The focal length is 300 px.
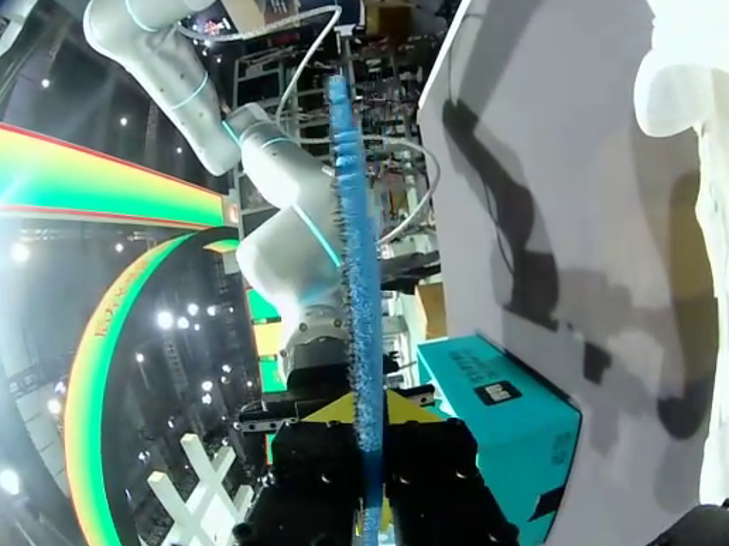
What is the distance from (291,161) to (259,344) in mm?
7092

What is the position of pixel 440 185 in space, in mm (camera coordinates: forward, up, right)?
(741, 230, 194)

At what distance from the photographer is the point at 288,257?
0.322 metres

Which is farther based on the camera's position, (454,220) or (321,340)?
(454,220)

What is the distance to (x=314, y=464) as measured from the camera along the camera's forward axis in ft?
0.227

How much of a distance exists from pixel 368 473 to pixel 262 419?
5.78 inches

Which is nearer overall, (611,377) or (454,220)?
(611,377)

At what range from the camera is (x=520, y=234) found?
38.0cm

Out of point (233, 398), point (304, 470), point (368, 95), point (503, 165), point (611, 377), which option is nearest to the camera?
point (304, 470)

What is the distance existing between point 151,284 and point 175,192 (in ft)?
5.404

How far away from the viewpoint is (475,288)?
0.597 metres

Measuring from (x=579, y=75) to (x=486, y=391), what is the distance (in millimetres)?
403

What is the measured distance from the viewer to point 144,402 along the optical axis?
3.530 meters

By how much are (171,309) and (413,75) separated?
5.247 meters

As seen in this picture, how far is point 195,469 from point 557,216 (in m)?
5.918

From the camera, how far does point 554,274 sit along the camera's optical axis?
307 mm

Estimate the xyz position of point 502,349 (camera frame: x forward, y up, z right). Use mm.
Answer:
(482, -136, 245)

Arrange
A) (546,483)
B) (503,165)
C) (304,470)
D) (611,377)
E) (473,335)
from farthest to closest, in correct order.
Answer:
(473,335)
(503,165)
(546,483)
(611,377)
(304,470)

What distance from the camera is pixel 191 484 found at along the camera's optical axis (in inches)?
148.35

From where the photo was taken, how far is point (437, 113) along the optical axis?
2.139 ft

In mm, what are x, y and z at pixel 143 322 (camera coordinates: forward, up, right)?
(3924, -766, -3695)

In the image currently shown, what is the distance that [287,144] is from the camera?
17.49 inches
